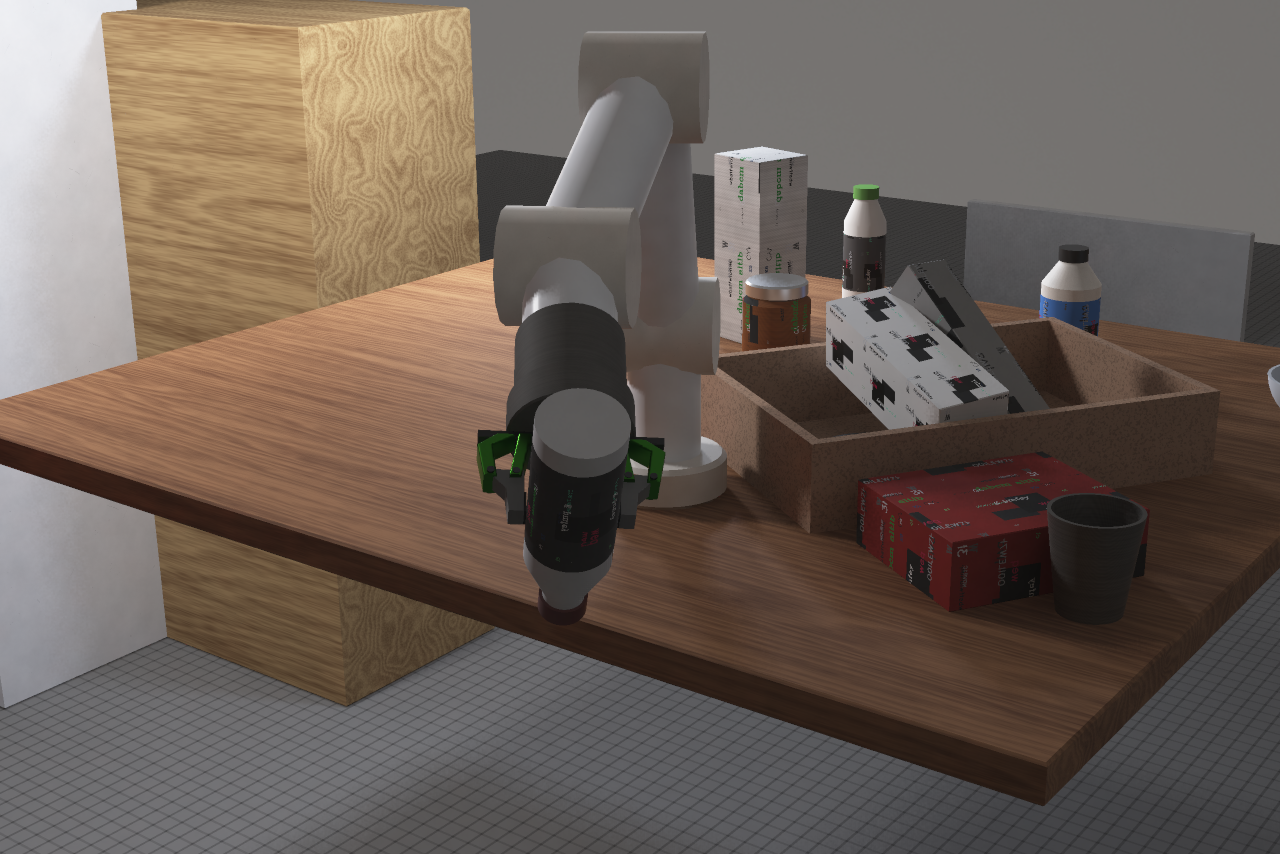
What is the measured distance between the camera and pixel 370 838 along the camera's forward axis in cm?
245.1

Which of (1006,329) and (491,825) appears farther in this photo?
(491,825)

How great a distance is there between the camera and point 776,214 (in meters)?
1.85

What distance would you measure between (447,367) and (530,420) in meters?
0.81

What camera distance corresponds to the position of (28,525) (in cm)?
279.7

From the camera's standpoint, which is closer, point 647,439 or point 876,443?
point 647,439

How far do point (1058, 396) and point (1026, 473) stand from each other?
368 mm

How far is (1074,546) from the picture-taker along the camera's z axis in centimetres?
119.9

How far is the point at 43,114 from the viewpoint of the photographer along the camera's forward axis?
268.2cm

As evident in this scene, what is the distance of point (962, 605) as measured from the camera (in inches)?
48.94

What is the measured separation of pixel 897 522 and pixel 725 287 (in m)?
0.66

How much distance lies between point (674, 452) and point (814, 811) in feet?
3.98

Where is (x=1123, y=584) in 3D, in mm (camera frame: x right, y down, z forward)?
(335, 109, 1211)

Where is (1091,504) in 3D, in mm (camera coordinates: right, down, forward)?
(323, 55, 1248)

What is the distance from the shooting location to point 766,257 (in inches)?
73.14

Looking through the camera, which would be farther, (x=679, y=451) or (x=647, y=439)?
(x=679, y=451)

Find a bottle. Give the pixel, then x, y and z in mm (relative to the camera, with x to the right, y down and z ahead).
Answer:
(864, 243), at (262, -214, 2036)

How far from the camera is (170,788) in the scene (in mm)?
2587
